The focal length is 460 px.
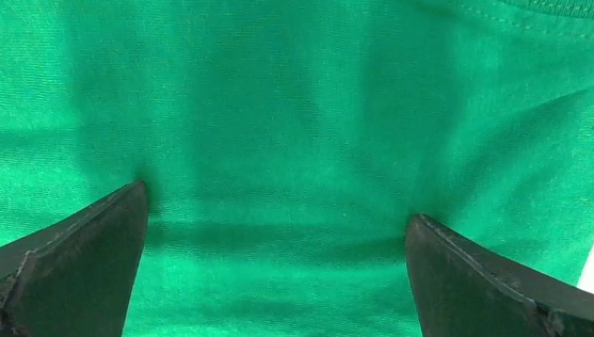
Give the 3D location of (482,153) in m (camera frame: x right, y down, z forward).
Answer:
(0.055, -0.005, 0.139)

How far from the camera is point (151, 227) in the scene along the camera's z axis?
154 millimetres

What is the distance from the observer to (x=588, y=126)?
0.14m

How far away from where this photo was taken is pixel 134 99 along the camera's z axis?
13.6 cm

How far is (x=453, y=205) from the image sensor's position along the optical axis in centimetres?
14.6

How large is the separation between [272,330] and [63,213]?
8.4 centimetres

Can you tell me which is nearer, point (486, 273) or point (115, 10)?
point (486, 273)

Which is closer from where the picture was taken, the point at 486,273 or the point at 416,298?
the point at 486,273

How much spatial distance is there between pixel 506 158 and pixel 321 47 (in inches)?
2.56

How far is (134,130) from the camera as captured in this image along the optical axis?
0.14 meters

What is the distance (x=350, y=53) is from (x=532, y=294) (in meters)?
0.08

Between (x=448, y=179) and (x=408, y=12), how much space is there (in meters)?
0.05

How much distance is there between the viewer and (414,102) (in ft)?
0.44

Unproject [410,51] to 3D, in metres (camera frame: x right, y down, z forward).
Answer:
(0.031, -0.032, 0.127)

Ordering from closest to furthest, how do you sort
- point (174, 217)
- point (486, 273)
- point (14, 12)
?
point (486, 273) < point (14, 12) < point (174, 217)

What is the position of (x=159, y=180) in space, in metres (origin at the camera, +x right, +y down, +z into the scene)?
(-0.044, 0.004, 0.147)

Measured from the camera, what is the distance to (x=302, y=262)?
155 millimetres

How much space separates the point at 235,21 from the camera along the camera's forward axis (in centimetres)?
12.6

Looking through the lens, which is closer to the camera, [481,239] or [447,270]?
[447,270]

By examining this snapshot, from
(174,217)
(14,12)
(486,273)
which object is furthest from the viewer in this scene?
(174,217)

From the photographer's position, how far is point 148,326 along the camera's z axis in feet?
0.56

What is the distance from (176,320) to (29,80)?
0.10 meters

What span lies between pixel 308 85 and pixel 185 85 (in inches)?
1.42
